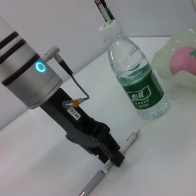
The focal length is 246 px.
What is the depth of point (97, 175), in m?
0.39
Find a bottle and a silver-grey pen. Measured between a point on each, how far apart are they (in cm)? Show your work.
Bottle: at (137, 83), depth ≈ 40.4 cm
Silver-grey pen: at (129, 141), depth ≈ 42.0 cm
Gap in the image plane ≈ 9.7 cm
Depth gap = 42.0 − 40.4 = 1.6 cm
Total distance = √(gap in the image plane² + depth gap²) = √(9.7² + 1.6²) = 9.8 cm
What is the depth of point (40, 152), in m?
0.56
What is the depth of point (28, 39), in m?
0.80
